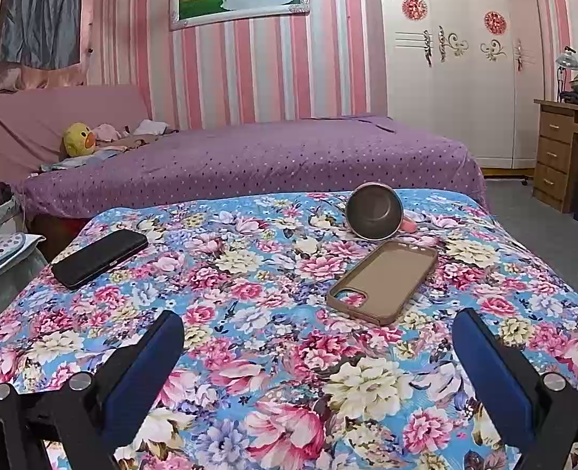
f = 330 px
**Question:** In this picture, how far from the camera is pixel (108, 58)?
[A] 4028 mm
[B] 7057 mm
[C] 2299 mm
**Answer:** C

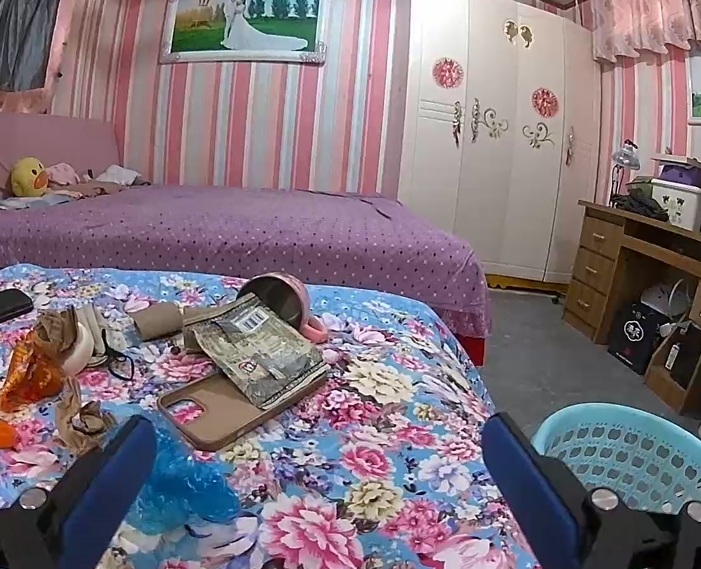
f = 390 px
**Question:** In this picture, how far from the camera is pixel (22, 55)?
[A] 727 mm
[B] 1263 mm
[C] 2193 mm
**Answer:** B

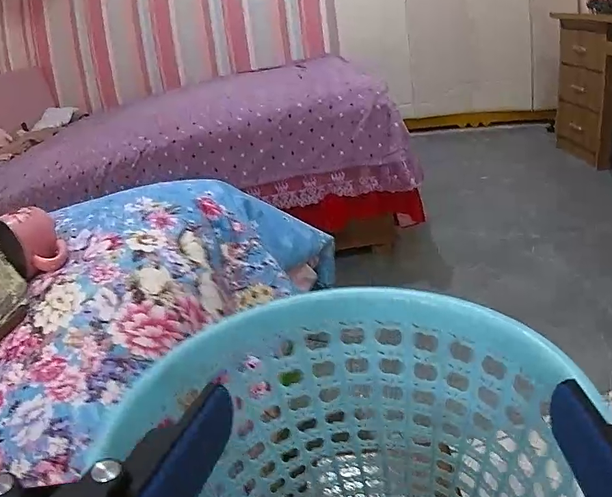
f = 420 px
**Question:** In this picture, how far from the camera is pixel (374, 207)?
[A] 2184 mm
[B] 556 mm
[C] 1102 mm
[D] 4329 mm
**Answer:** C

